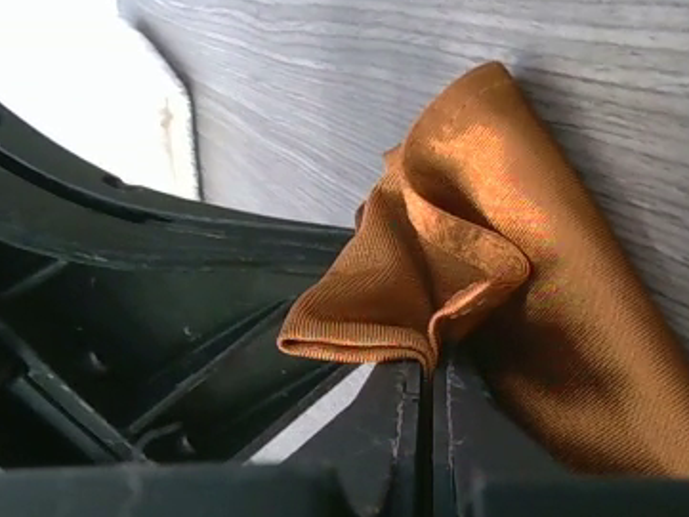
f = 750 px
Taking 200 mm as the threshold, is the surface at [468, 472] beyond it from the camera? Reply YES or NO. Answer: NO.
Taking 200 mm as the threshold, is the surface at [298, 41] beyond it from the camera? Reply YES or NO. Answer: YES.
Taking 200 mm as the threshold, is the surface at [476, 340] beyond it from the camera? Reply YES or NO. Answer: NO.
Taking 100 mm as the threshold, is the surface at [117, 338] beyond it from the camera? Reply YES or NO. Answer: YES.
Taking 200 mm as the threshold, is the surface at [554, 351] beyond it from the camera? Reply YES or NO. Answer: NO.
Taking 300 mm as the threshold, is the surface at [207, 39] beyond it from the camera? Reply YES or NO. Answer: YES.
